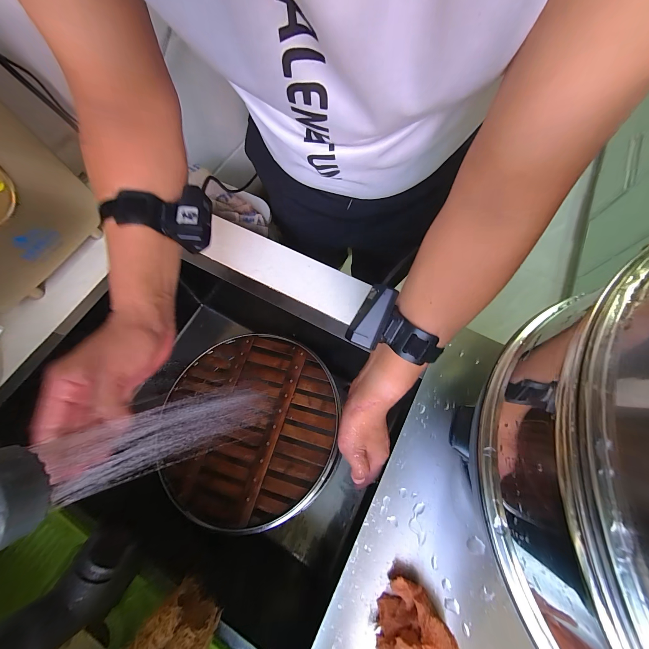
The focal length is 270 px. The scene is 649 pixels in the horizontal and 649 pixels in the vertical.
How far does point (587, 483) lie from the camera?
0.12 meters

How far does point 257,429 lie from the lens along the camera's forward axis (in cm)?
45.4

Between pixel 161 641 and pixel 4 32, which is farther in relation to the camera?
pixel 4 32

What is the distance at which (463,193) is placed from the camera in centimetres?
23.6

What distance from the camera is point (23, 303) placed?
0.43 m

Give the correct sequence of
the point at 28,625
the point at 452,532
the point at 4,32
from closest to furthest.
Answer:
the point at 28,625 < the point at 452,532 < the point at 4,32

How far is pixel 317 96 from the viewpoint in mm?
213

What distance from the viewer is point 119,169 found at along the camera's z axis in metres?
0.27

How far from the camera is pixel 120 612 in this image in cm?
29.0

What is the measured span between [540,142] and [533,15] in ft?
0.21

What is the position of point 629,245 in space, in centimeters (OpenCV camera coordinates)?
(111.9, -29.1, 100.1)

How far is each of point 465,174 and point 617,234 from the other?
4.299ft

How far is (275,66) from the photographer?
0.20 metres

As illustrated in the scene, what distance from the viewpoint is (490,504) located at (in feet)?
0.60

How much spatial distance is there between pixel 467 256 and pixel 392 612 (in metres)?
0.37

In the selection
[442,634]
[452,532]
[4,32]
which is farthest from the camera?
[4,32]

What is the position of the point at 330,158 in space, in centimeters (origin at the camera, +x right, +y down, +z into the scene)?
(0.7, -17.2, 28.2)

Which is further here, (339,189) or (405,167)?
(339,189)

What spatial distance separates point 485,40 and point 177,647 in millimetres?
505

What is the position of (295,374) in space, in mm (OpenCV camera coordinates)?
(-53, 90, 496)

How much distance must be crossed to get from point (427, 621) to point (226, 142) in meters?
1.12

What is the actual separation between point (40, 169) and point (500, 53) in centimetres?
53.8

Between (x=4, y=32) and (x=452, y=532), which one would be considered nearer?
(x=452, y=532)
